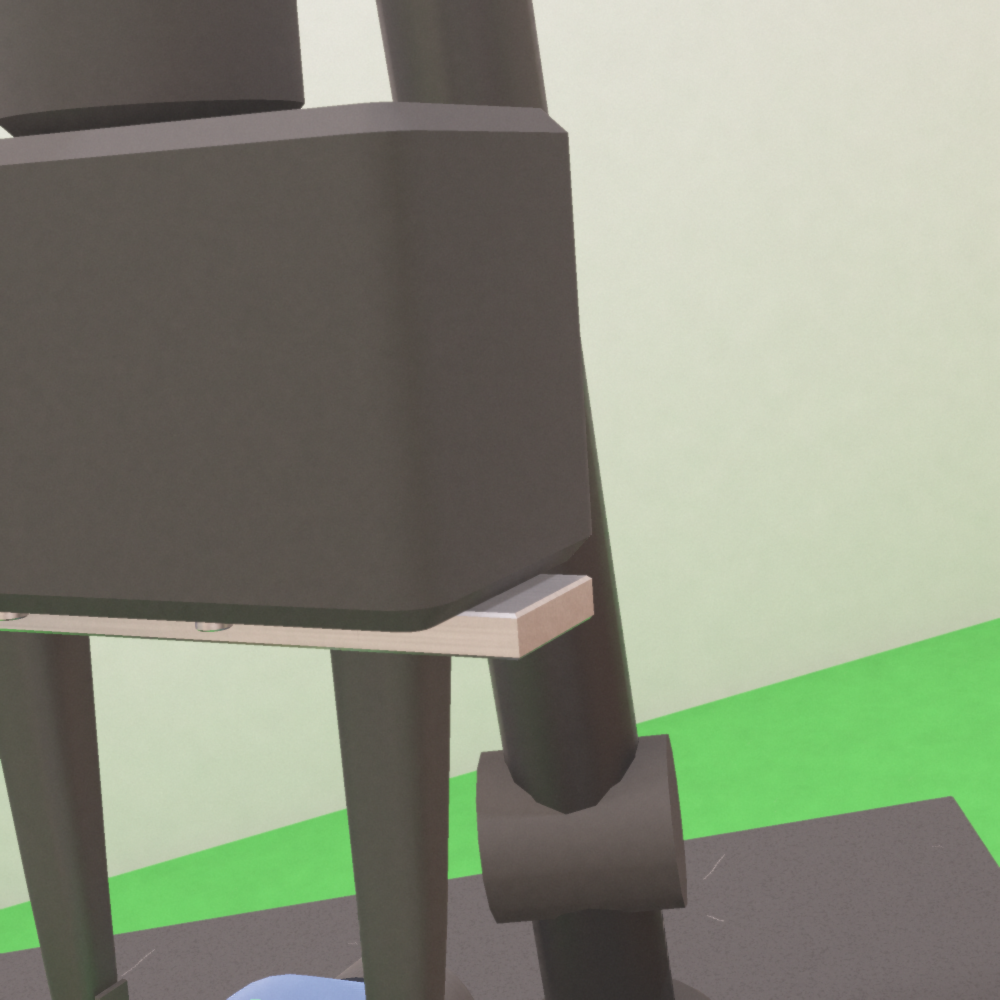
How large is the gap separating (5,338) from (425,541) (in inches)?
2.51

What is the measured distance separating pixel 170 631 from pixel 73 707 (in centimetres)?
3.4

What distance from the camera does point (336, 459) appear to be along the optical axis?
214 mm

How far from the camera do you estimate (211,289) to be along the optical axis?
0.715 ft

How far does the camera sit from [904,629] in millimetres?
3083

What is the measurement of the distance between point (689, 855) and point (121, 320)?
0.832 m

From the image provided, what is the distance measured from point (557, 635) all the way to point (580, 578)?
0.011 m

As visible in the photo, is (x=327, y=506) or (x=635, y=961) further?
(x=635, y=961)

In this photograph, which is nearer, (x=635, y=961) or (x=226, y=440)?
(x=226, y=440)

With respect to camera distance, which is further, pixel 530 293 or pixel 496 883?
pixel 496 883

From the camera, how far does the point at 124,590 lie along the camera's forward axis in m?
0.232

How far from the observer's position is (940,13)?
2825 mm

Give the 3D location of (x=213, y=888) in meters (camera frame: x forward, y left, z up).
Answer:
(2.648, 0.420, -0.569)

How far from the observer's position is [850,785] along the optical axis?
104.29 inches

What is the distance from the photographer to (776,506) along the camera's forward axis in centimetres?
294.5

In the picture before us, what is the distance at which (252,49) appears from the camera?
235 mm

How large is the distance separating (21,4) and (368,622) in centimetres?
9.1

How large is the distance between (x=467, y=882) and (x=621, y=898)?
28.7cm

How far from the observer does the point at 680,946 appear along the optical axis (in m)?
0.925

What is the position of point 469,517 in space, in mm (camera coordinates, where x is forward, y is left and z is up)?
(221, 4, -2)

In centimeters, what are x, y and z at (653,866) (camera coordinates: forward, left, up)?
(73.6, -6.3, -14.9)
